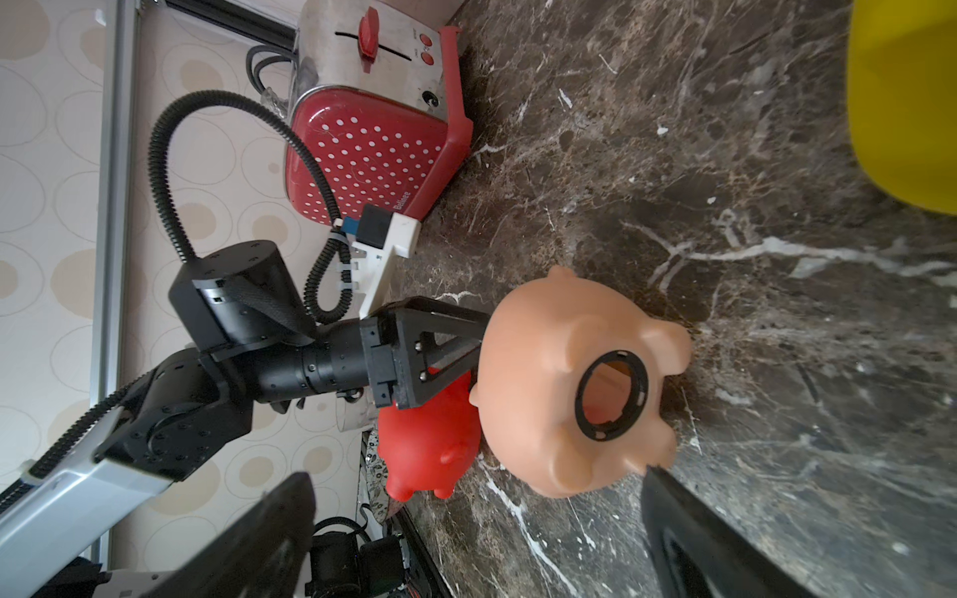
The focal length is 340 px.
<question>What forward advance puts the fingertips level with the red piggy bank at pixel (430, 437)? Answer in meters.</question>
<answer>0.161 meters</answer>
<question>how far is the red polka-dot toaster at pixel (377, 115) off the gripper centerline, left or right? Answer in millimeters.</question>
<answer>Left by 107 millimeters</answer>
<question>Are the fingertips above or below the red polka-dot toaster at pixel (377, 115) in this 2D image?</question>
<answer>Below</answer>
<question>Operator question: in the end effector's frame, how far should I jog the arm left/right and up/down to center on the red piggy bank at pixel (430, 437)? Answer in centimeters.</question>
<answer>Left by 4.5 centimeters, down by 15.9 centimeters</answer>
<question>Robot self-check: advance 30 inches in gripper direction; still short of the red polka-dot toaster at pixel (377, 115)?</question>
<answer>Nope</answer>
